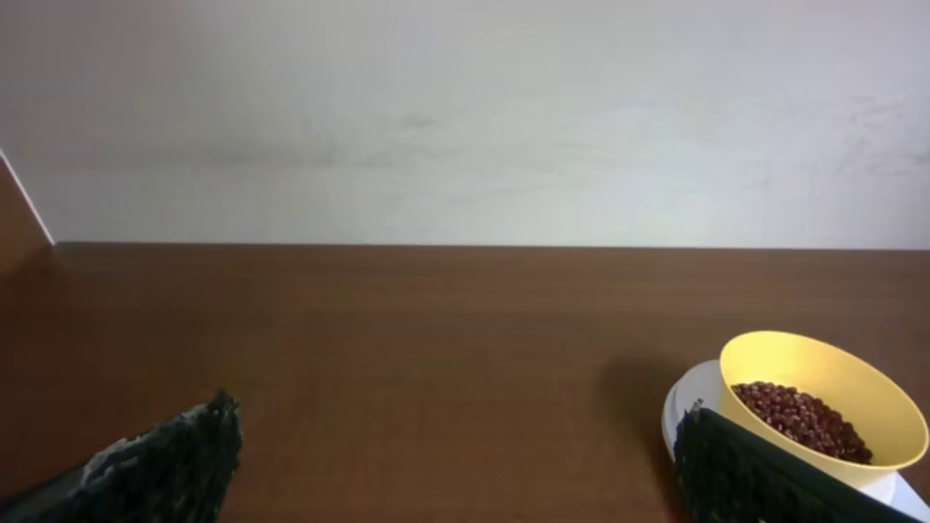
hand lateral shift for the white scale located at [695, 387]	right: 18.8 centimetres
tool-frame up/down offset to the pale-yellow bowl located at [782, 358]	down: 16.0 centimetres
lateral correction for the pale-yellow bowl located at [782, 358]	right
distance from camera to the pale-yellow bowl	37.1 centimetres
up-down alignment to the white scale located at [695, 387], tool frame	down: 18.9 centimetres
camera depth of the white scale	38.4 centimetres
